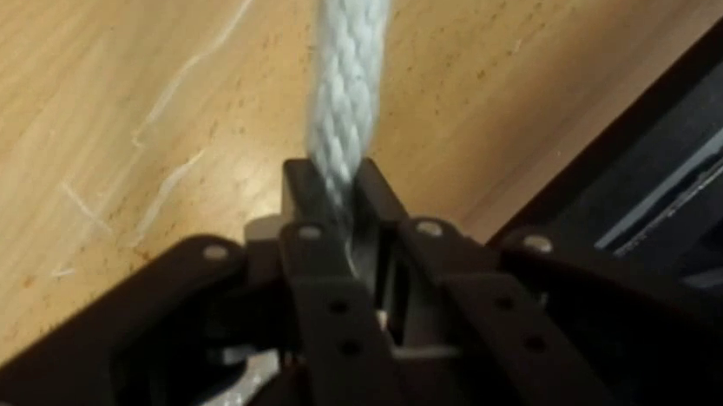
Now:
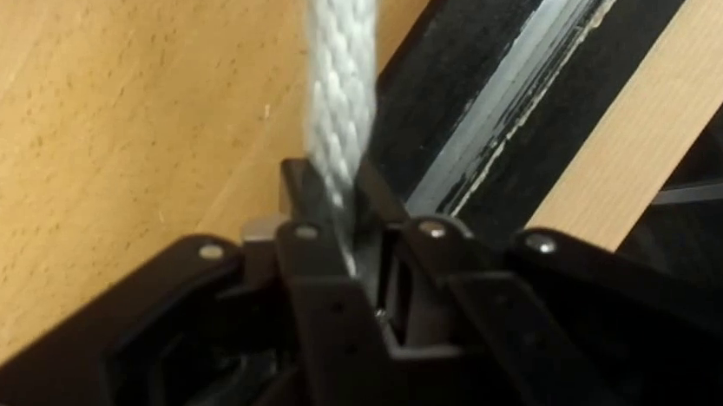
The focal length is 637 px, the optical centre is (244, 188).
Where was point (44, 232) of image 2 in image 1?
[291, 144]
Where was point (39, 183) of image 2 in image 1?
[298, 98]
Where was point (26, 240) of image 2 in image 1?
[273, 151]
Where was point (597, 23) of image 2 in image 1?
out of view
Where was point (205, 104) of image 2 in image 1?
[467, 35]
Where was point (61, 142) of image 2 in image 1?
hidden
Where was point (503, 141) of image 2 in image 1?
out of view
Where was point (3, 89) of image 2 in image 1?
[289, 1]
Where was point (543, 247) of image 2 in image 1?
on the gripper
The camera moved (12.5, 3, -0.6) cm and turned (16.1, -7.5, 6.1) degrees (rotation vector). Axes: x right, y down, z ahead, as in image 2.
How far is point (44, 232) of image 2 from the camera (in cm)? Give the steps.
In image 1: (291, 144)
Lens distortion: small
With the camera's turn undone = (291, 144) rotated by (-16.1, 7.5, -6.1) degrees = (383, 316)
Shift in x = 383 - 44 = 339 px
Pixels from centre = 383 - 244 = 139 px
Depth = (focal length · move right - pixels from centre · move ahead) / shift = (637 · 12.5 - 139 · (-0.6)) / 339 = (7962.5 - (-83.4)) / 339 = 8045.9 / 339 = 23.7 cm
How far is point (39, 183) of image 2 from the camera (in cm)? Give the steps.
In image 1: (298, 98)
Lens distortion: small
With the camera's turn undone = (298, 98) rotated by (-16.1, 7.5, -6.1) degrees = (383, 268)
Shift in x = 383 - 39 = 344 px
Pixels from centre = 383 - 244 = 139 px
Depth = (focal length · move right - pixels from centre · move ahead) / shift = (637 · 12.5 - 139 · (-0.6)) / 344 = (7962.5 - (-83.4)) / 344 = 8045.9 / 344 = 23.4 cm
